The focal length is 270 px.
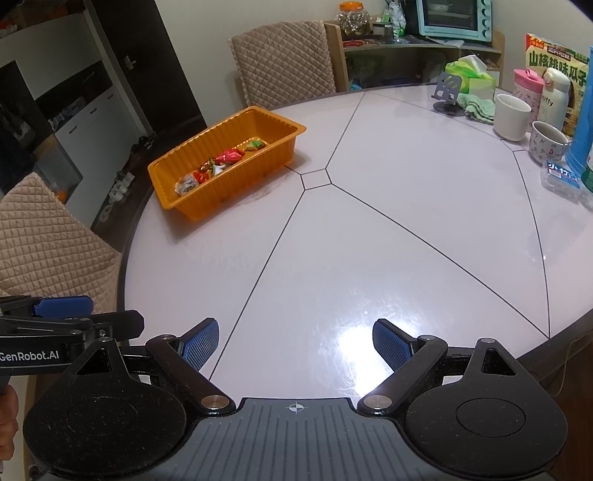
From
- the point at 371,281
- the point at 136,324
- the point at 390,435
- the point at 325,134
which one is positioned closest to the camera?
the point at 390,435

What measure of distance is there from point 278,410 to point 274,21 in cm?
156.4

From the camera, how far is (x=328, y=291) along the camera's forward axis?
32.6 centimetres

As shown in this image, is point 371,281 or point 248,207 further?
point 248,207

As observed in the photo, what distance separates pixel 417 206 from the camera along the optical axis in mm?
376

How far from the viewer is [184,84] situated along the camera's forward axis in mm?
2414

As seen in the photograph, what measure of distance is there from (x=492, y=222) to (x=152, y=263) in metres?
0.539

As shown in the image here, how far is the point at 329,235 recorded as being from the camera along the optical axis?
0.376m

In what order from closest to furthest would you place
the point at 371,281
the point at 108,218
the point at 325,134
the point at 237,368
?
the point at 237,368
the point at 371,281
the point at 325,134
the point at 108,218

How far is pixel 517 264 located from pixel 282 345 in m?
0.322

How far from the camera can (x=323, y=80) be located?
1113 millimetres

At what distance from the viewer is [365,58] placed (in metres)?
1.217

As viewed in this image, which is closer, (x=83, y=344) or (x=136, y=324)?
(x=83, y=344)

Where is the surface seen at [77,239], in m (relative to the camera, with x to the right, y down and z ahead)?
(-0.819, -0.059, 0.797)

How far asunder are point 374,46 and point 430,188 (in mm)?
910

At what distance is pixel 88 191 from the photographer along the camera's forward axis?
1.812 m

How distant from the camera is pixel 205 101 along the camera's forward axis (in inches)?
53.34

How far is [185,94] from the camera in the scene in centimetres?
251.0

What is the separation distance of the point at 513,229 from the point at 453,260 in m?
0.126

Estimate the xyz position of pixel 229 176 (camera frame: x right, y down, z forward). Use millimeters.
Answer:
(-108, -128, 430)

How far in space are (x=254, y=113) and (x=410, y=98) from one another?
0.405m

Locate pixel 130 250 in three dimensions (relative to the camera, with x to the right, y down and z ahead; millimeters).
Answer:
(-315, -9, 459)

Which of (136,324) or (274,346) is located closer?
(136,324)
